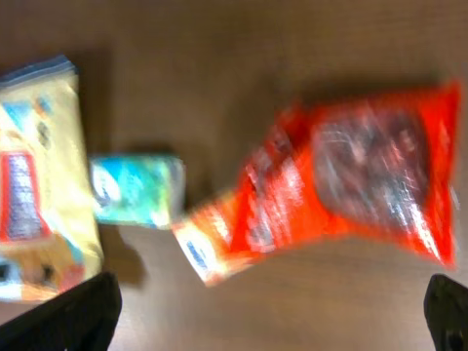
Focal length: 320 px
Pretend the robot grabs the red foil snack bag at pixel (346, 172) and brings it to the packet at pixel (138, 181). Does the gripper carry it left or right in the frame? left
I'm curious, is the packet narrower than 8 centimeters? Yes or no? yes
